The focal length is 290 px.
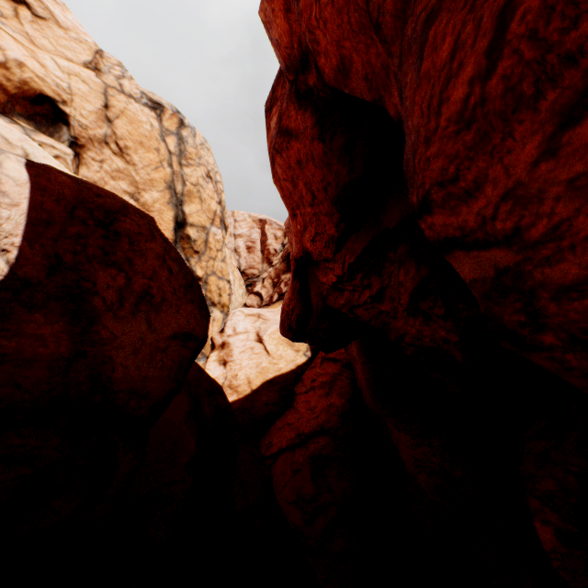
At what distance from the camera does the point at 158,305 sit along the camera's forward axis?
4.34 meters

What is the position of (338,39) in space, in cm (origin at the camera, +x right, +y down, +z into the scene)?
(47, -268, 309)

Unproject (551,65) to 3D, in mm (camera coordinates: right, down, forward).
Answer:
(1273, -1128, 1452)

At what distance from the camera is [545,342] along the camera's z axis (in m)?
1.96

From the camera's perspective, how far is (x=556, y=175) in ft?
5.41

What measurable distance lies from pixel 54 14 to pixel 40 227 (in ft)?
68.6

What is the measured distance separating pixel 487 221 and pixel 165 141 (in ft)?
71.8

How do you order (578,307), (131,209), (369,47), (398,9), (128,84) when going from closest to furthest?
(578,307), (398,9), (369,47), (131,209), (128,84)

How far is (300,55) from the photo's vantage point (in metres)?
4.00

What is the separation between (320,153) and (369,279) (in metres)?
3.22

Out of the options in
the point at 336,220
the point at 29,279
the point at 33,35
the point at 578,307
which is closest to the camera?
the point at 578,307

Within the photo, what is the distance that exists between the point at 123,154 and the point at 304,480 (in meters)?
19.6

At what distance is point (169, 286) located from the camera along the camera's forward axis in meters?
4.40

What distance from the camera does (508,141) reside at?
5.96 feet

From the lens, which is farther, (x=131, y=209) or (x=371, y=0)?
(x=131, y=209)

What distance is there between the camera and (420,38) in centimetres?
218

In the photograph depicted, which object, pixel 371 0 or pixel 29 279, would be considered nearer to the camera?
pixel 371 0

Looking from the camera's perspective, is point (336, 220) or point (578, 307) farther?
point (336, 220)

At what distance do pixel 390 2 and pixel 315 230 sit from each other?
488cm

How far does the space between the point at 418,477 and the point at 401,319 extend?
936 cm

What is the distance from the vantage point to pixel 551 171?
5.45 ft

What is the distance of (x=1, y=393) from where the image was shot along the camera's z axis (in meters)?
3.08

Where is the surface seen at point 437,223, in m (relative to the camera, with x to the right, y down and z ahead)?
(1.31, -0.64, 2.69)
